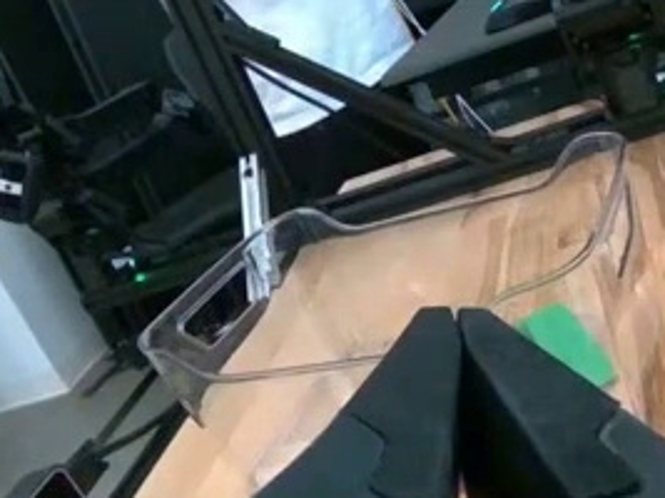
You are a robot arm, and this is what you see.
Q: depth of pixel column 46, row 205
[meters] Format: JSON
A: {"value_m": 0.880}
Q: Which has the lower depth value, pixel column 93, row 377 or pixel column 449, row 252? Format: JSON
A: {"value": "pixel column 449, row 252"}
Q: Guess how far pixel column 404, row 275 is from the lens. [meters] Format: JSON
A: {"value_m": 0.668}
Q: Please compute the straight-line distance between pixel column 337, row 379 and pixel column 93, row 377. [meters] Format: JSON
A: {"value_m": 3.112}
